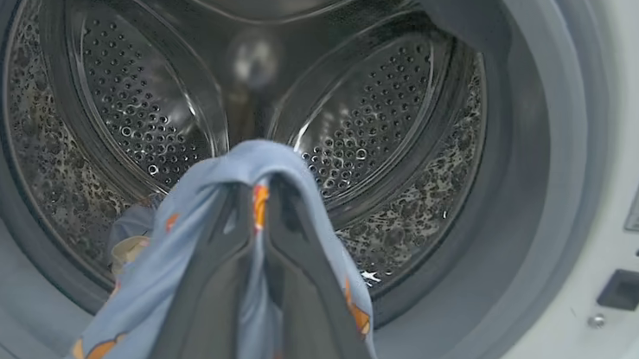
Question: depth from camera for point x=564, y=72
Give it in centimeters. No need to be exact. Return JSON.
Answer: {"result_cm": 18}

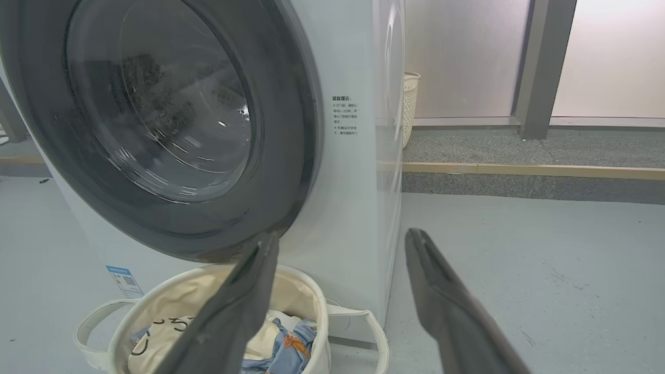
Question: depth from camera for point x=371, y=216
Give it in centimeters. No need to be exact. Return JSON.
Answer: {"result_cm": 45}

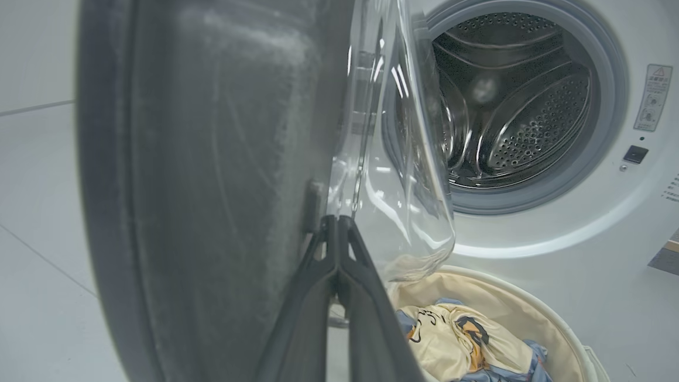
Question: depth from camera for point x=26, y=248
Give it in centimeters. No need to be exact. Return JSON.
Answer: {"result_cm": 73}

